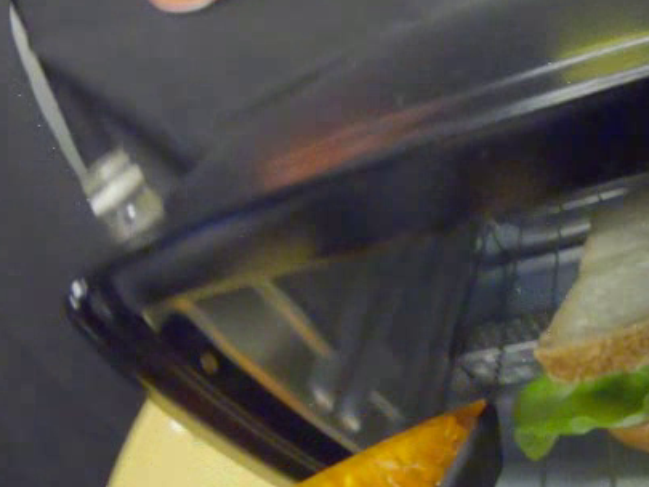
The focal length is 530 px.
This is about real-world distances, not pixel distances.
range point (249, 72) to point (342, 177) ... 48.4 cm
point (249, 72) observed depth ... 53.5 cm
closer to camera (point (463, 463) vs point (298, 407)) ... point (463, 463)
point (342, 177) distance from lens ... 9.8 cm
range to point (303, 449) ... 17.4 cm
point (334, 452) camera depth ... 17.8 cm
point (234, 111) range from camera ... 55.8 cm
